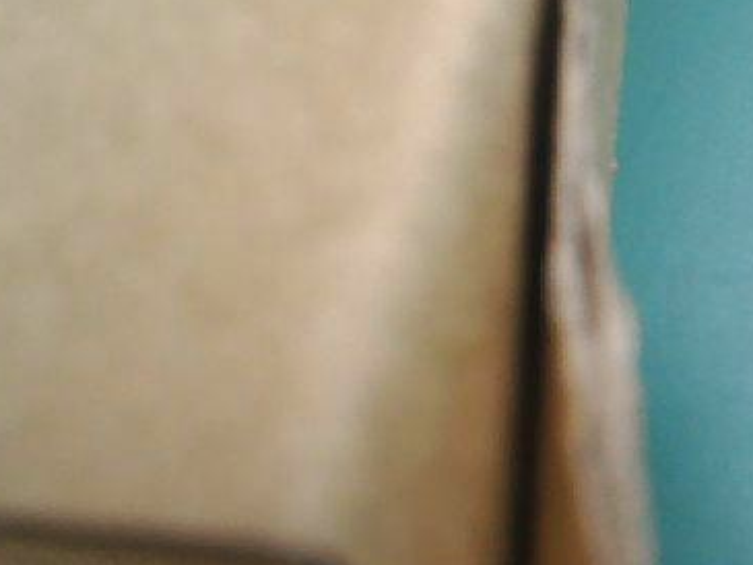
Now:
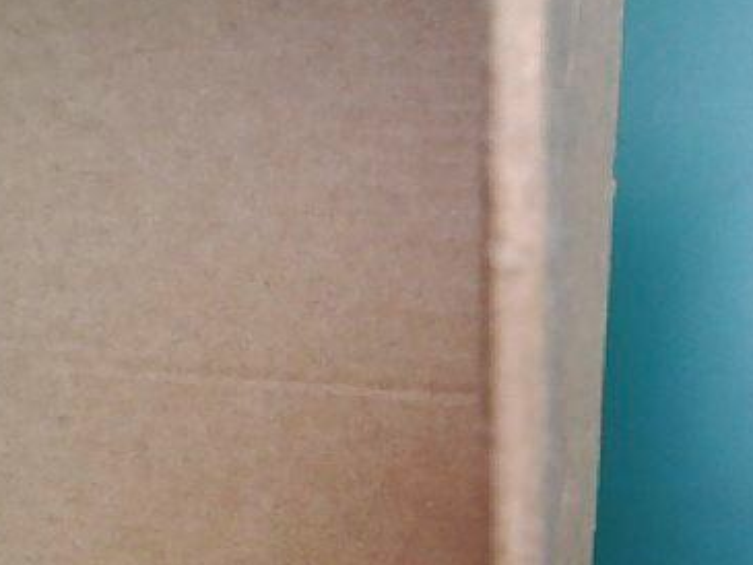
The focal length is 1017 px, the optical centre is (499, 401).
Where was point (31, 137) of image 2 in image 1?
out of view
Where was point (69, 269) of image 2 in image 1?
out of view
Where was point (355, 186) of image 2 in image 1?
out of view
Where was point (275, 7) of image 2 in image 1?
out of view
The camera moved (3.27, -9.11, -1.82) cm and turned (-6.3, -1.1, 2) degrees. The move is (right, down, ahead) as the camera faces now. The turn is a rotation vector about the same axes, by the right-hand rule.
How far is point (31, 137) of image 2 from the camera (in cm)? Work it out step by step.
Match in image 1: out of view, so can't triangulate
Estimated depth ≈ 17.4 cm
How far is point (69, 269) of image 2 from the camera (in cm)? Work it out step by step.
Match in image 1: out of view, so can't triangulate
Estimated depth ≈ 17.7 cm
